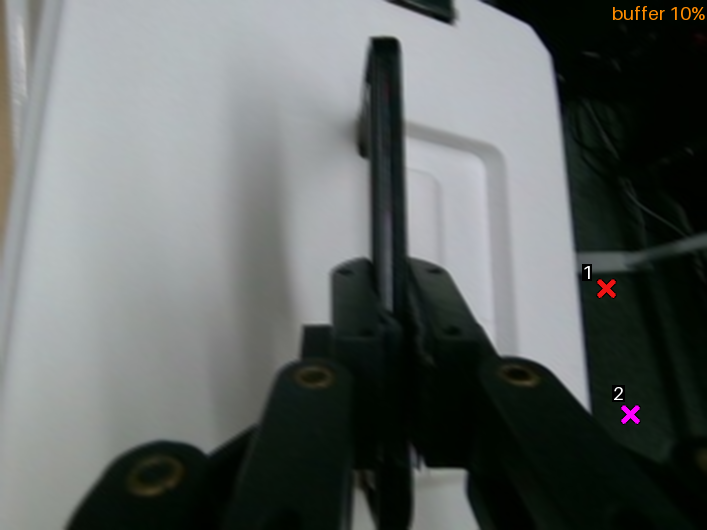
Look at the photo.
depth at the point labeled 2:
1.43 m
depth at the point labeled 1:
1.51 m
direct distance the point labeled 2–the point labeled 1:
0.38 m
